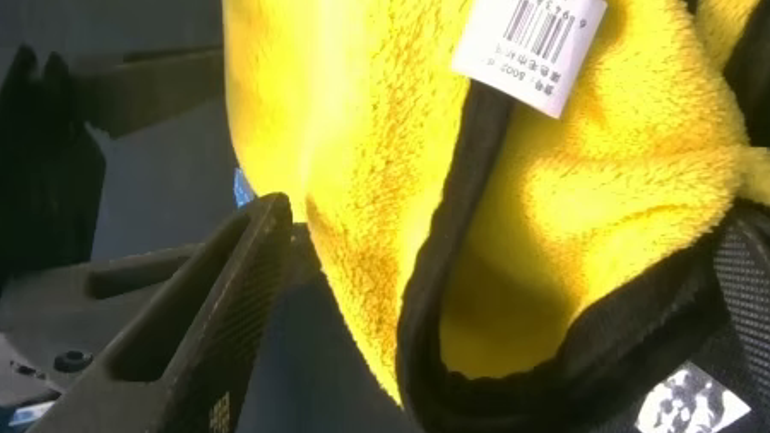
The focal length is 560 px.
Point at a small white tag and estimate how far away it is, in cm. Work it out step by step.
Pixel: (529, 33)
Edge pixels: (474, 5), (586, 52)
Span in pixels = sqrt((586 - 474)**2 + (52 - 5)**2) = 121 px
Real span ~ 2.1 cm
Depth = focal length * real span / span in pixels = 560 * 2.1 / 121 = 9.7 cm
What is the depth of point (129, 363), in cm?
8.1
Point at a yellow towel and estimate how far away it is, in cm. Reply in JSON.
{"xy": [384, 185], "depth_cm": 11.0}
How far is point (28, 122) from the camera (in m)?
0.168
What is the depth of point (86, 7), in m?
0.306
